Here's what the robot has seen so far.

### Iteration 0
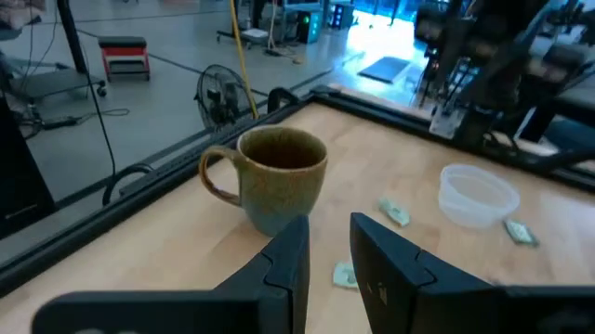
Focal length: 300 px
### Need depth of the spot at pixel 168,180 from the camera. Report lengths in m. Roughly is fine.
approximately 0.4 m

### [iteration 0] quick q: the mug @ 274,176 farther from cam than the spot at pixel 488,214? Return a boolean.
false

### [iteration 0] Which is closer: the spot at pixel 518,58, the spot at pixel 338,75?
the spot at pixel 518,58


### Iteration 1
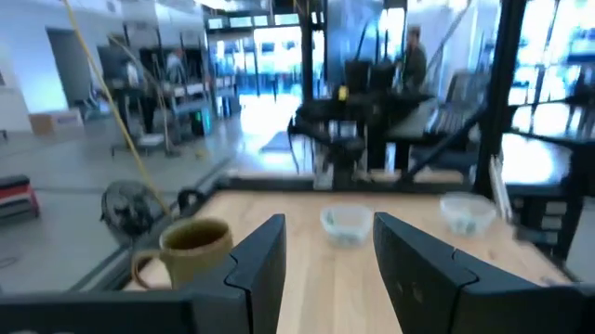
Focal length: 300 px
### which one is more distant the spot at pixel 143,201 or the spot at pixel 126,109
the spot at pixel 126,109

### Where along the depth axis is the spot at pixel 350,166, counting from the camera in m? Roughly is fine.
approximately 0.8 m

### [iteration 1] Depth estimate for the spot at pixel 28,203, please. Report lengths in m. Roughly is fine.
approximately 2.8 m

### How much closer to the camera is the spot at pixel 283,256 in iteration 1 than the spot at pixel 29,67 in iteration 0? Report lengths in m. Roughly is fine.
2.6 m

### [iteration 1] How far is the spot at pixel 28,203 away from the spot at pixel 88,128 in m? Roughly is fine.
approximately 3.6 m

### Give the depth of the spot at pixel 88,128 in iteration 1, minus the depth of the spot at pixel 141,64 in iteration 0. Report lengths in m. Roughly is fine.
2.7 m

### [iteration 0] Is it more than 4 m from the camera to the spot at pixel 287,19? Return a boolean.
true

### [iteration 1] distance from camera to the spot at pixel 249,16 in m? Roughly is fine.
approximately 4.9 m

